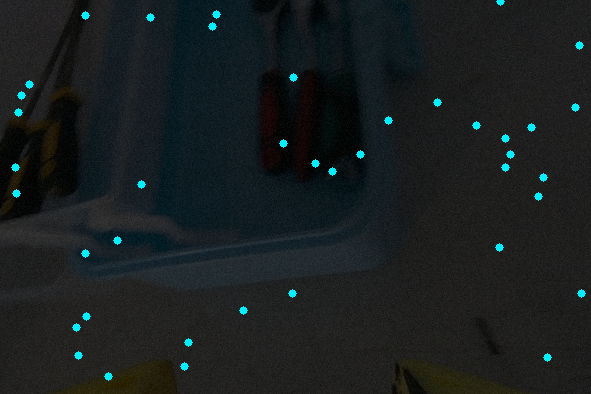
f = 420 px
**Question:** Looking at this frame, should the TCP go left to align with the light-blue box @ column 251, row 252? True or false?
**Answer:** True

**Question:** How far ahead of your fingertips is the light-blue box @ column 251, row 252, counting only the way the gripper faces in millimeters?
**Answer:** 68

